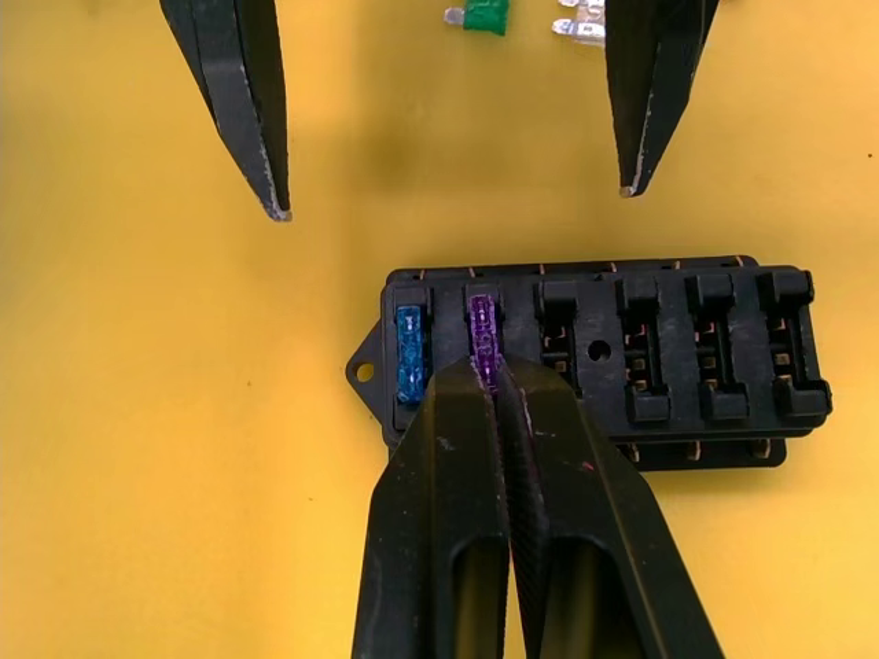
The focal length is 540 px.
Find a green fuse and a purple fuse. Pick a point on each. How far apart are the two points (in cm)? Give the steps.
Green fuse: pixel (484, 18), depth ≈ 15.0 cm
Purple fuse: pixel (481, 330), depth ≈ 11.0 cm
Offset across the image ≈ 8.8 cm
Depth offset = 15.0 − 11.0 = 4.0 cm
Total distance = √(offset across the image² + depth offset²) = √(8.8² + 4.0²) = 9.7 cm
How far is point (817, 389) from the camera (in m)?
0.106
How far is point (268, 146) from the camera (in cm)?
10.1
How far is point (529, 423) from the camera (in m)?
0.072
